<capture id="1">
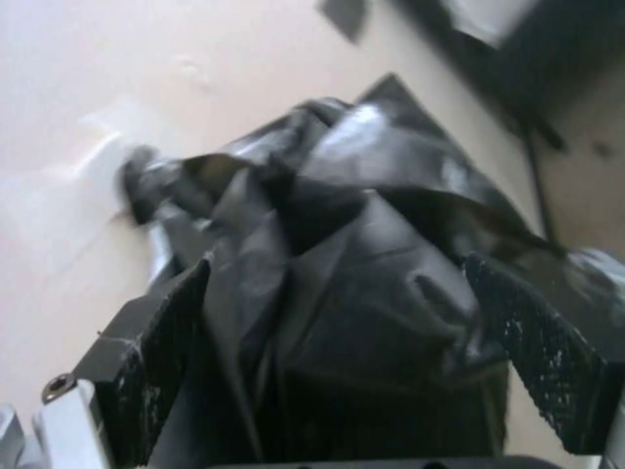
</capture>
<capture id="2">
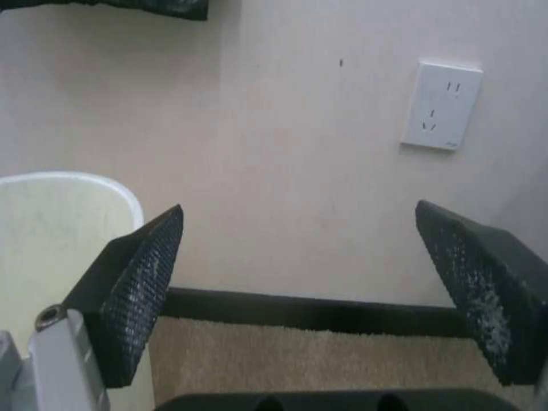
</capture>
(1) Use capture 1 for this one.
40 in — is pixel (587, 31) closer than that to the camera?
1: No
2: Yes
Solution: 2: Yes
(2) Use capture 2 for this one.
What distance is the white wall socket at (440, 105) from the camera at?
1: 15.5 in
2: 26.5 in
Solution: 1: 15.5 in
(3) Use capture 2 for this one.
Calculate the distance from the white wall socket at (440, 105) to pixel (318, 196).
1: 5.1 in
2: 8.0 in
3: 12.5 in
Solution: 2: 8.0 in
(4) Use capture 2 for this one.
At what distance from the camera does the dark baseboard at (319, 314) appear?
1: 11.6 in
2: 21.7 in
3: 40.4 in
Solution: 2: 21.7 in
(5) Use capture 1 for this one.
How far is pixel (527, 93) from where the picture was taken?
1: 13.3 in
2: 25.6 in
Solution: 2: 25.6 in
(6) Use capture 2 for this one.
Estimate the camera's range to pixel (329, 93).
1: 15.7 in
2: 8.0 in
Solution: 1: 15.7 in
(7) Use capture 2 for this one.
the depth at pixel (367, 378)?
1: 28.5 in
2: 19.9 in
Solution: 2: 19.9 in
